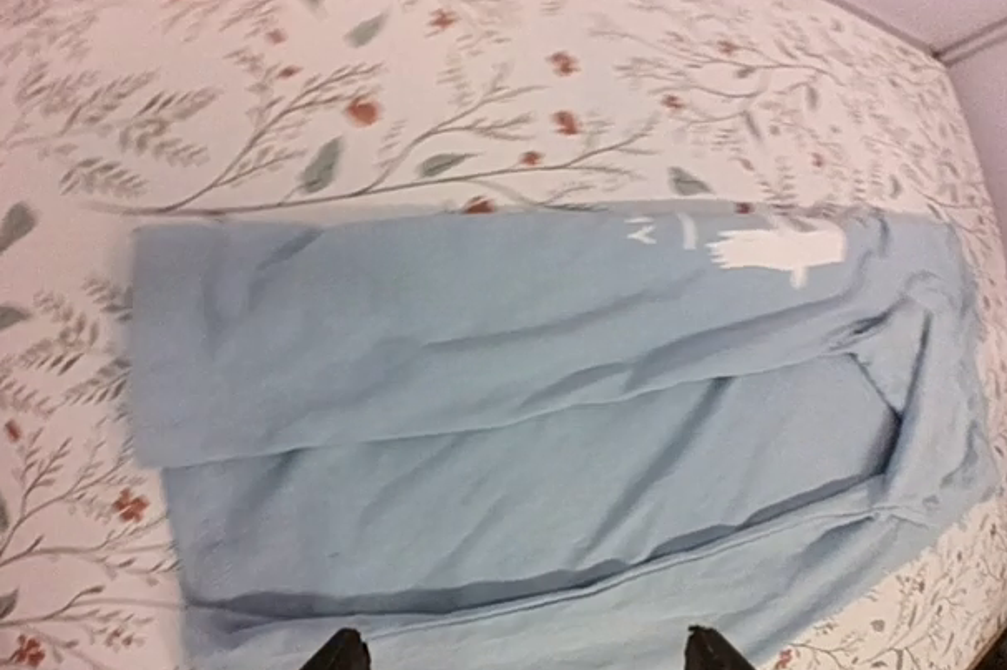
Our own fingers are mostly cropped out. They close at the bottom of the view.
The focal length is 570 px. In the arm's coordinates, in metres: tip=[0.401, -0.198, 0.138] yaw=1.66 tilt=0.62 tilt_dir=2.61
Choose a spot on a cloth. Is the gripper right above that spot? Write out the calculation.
Cloth: at (518, 446)
Spot straight below the gripper: (398, 512)
Offset right in the image ≈ 0.054 m
Offset up in the image ≈ 0.026 m
Image right, in the arm's axes = (cos(yaw), sin(yaw)) = (cos(1.66), sin(1.66)) = (-0.089, 0.996)
Image up, in the arm's axes = (-sin(yaw), cos(yaw)) = (-0.996, -0.089)
Move = offset right × image right + offset up × image up = 0.054 × (-0.089, 0.996) + 0.026 × (-0.996, -0.089) = (-0.031, 0.051) m
New position = tip + move = (0.401, -0.198) + (-0.031, 0.051) = (0.370, -0.147) m
Length of the move = √((-0.031)² + 0.051²) = 0.060 m
Lined up (within 0.02 m)? 0.060 ≥ 0.02, so no
